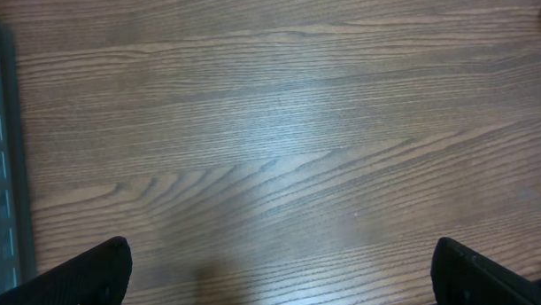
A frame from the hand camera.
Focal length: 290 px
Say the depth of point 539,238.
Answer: 36.8 cm.
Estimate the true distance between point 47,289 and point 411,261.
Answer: 38.0 cm.
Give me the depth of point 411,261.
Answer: 35.2 cm.
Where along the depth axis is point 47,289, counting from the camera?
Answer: 6.5 cm.
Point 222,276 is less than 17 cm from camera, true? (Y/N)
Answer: N.
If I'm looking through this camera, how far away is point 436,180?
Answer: 36.3 cm.
